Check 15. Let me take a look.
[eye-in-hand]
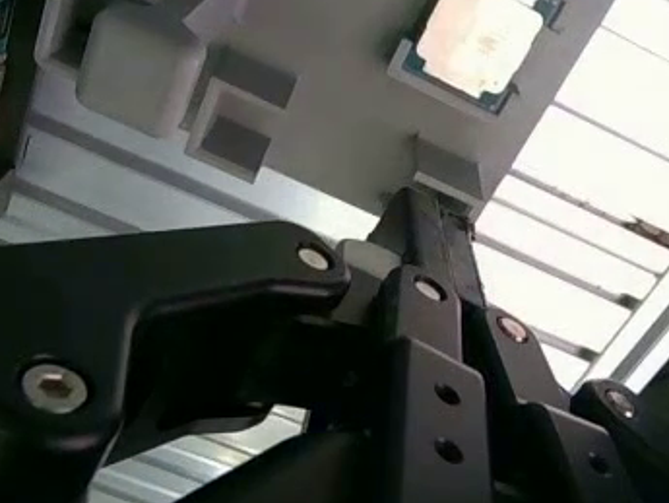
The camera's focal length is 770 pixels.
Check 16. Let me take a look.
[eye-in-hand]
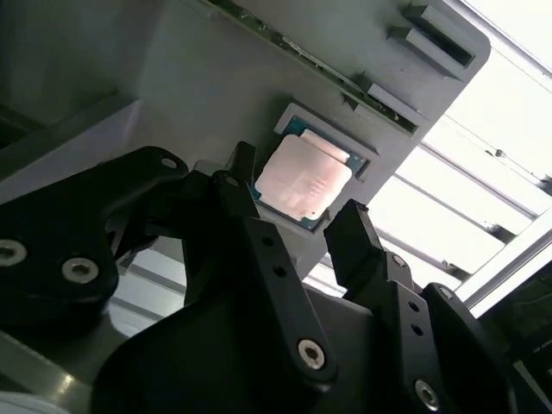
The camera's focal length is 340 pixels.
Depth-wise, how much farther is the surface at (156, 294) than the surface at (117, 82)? 8.2 cm
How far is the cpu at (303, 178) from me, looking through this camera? 18.5 cm
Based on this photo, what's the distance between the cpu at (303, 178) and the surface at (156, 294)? 15.3 cm
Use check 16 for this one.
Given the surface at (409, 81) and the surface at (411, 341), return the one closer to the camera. the surface at (411, 341)
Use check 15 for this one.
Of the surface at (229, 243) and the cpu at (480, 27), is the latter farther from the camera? yes
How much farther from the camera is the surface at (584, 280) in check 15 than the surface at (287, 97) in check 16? 22.0 cm
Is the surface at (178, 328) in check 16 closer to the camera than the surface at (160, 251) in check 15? yes
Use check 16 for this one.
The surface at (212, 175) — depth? 11.7 cm
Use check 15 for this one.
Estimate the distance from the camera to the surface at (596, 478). 8.8 cm
